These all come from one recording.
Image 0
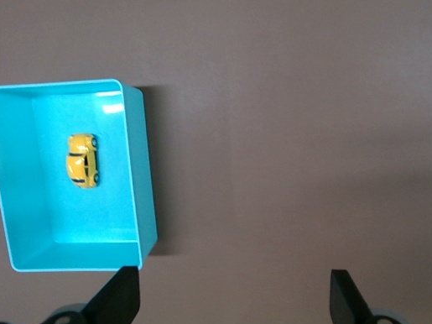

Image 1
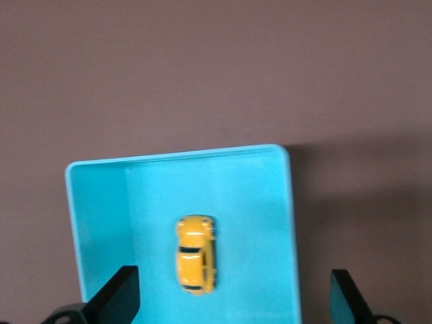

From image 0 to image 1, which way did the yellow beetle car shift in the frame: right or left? Right
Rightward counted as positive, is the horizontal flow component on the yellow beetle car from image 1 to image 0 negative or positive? Negative
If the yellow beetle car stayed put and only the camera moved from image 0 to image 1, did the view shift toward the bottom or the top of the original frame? The top
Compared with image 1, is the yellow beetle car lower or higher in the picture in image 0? Higher
